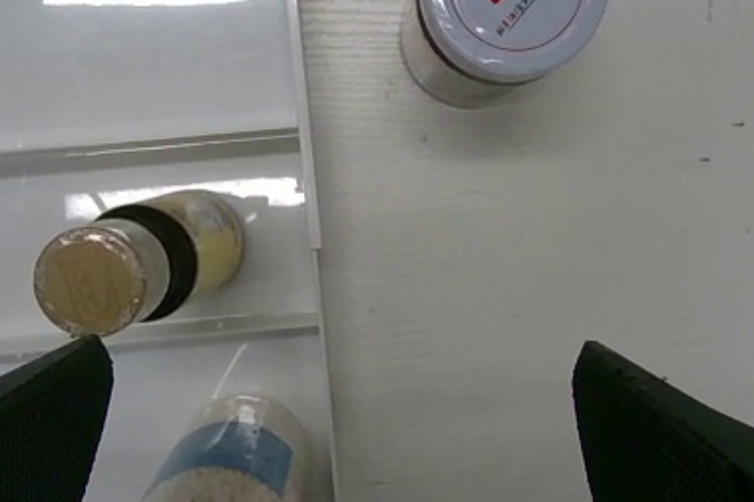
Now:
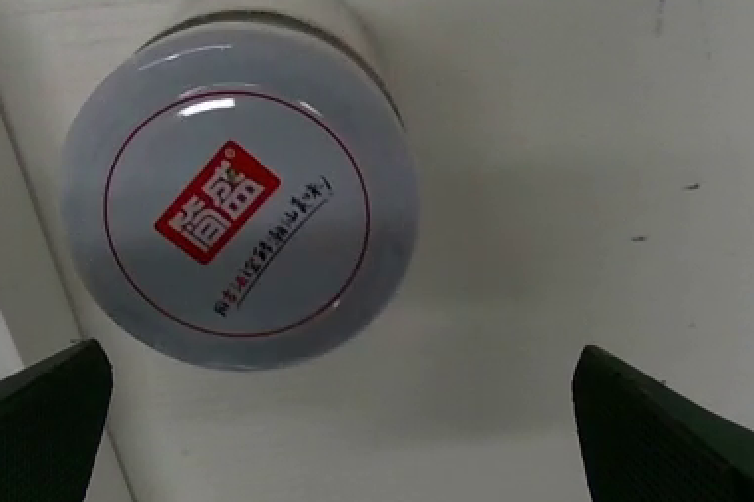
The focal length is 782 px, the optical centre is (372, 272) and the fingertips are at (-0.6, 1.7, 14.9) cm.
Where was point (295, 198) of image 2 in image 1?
out of view
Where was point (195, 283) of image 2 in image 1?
[489, 15]
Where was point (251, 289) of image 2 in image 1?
[518, 21]
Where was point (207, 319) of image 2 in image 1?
[491, 37]
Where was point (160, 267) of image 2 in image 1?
[472, 3]
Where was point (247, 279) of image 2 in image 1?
[516, 15]
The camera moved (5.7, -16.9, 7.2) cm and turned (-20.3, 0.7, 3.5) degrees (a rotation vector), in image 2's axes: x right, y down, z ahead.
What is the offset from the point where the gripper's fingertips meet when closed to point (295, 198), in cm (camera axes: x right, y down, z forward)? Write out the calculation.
Same point in image 1: out of view, so can't triangulate
Depth: about 12.9 cm
Right of the camera = (x - centre x) * depth / focal length = (295 - 372) * 12.9 / 782 = -1.3 cm
Down from the camera = (y - centre y) * depth / focal length = (198 - 272) * 12.9 / 782 = -1.2 cm
Offset = (right, down, depth) - fingertips = (-1.3, -1.2, 12.9) - (-0.6, 1.7, 14.9) = (-0.7, -2.9, -2.0) cm
Between the fingers? no
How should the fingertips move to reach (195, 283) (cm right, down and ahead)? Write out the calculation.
Same point in image 1: (489, 15)
Lens distortion: small
Corrected for the turn = (489, 15) rotated by (20.3, -0.7, -3.5) degrees = (474, -357)
Parallax in y = -357 - 283 = -640 px
Pixels from centre = -357 - 272 = -629 px
Depth = (focal length * move down - pixels from centre * move ahead) / parallax = (782 * (-16.9) - (-629) * 7.2) / (-640) = (-13215.8 - (-4528.8)) / (-640) = -8687 / (-640) = 13.6 cm
Right of the camera = (x - centre x) * depth / focal length = (195 - 372) * 13.6 / 782 = -3.1 cm
Down from the camera = (y - centre y) * depth / focal length = (283 - 272) * 13.6 / 782 = 0.2 cm
Offset = (right, down, depth) - fingertips = (-3.1, 0.2, 13.6) - (-0.6, 1.7, 14.9) = (-2.5, -1.5, -1.3) cm
Between the fingers? no
